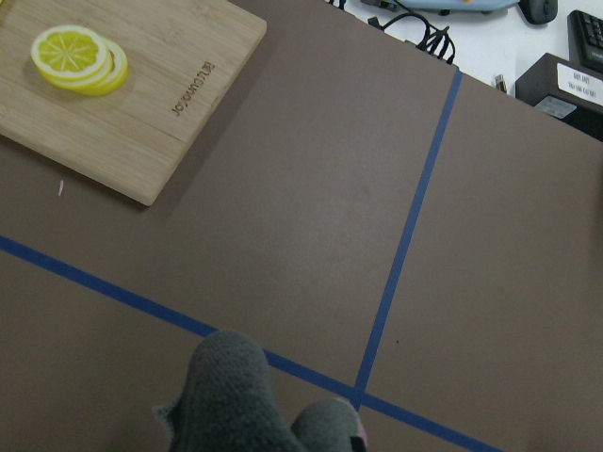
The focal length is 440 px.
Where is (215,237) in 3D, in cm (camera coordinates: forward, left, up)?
(38.0, 7.6, -1.1)

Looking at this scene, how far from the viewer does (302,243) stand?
398mm

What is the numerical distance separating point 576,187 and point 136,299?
48.8 centimetres

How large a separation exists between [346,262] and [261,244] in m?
0.080

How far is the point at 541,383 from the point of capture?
40.7cm

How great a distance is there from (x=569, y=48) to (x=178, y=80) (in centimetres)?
69.4

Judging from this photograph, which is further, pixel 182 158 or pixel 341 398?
pixel 182 158

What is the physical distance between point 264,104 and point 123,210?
173 mm

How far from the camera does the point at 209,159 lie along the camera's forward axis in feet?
1.328

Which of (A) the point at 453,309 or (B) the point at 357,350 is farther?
(A) the point at 453,309

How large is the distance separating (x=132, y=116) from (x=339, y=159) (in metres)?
0.198

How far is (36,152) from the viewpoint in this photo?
0.369 metres

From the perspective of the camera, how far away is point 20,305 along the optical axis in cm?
32.7

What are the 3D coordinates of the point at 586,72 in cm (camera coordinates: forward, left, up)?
(64.5, -42.2, 22.6)

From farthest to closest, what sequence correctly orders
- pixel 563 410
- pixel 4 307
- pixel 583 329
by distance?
1. pixel 583 329
2. pixel 563 410
3. pixel 4 307

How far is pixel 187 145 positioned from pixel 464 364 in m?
0.321

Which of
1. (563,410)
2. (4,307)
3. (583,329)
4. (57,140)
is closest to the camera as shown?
(4,307)

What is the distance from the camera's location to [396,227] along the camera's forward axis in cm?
42.8

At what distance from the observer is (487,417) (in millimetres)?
383

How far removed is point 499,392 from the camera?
394 mm

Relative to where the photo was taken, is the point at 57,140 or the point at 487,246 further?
the point at 487,246

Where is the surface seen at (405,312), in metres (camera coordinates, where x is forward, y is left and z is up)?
(0.399, -0.094, -0.080)

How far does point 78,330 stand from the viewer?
330 mm
